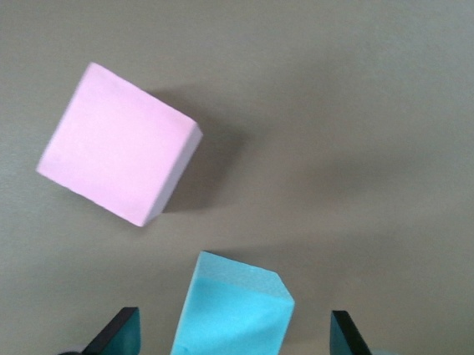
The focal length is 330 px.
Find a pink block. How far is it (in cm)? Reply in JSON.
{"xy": [120, 149], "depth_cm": 16.4}
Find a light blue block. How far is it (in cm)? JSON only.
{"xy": [239, 304], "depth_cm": 17.9}
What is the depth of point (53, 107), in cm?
21.5
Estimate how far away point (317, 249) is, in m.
0.24
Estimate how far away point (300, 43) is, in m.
0.23
